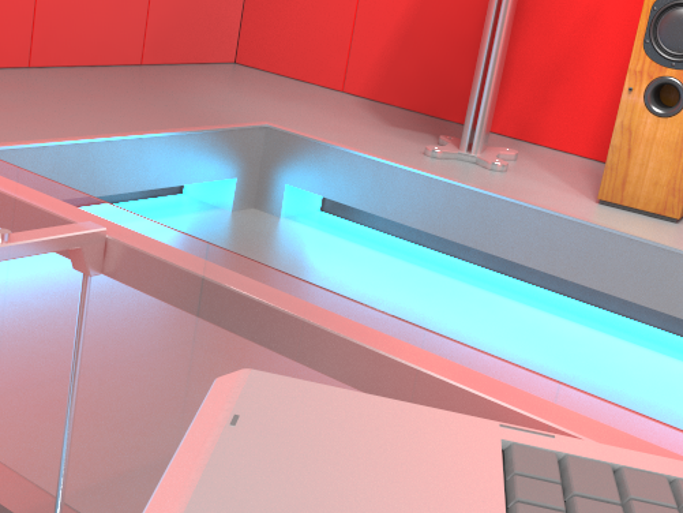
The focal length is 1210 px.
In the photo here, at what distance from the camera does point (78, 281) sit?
598 millimetres

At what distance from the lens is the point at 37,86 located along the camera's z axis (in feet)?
11.2

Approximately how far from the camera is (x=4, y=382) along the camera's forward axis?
471 millimetres

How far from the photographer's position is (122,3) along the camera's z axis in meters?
3.93

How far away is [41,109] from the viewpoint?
3115mm

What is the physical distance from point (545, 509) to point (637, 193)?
278cm

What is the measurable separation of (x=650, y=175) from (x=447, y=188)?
0.49 meters

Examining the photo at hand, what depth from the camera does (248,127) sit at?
3367 mm

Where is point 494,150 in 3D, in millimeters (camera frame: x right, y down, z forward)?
(431, -302, 3496)

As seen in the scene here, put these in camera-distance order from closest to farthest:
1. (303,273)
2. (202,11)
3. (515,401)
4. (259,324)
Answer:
(515,401), (259,324), (303,273), (202,11)

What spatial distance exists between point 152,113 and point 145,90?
35cm

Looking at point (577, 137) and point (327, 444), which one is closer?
point (327, 444)

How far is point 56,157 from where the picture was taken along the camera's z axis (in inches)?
111

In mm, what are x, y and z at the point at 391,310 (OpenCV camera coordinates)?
(115, 125, 2837)

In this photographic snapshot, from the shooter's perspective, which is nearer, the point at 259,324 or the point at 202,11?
the point at 259,324

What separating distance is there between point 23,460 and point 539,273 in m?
2.89

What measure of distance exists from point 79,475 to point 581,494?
0.57ft

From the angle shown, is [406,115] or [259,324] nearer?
[259,324]

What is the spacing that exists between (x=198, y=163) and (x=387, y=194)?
51 cm

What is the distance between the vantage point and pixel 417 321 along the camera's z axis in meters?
2.80

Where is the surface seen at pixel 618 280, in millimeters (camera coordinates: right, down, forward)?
(640, 55, 2899)

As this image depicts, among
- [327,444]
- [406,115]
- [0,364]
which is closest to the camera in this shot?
[327,444]

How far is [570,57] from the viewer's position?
3.73 meters
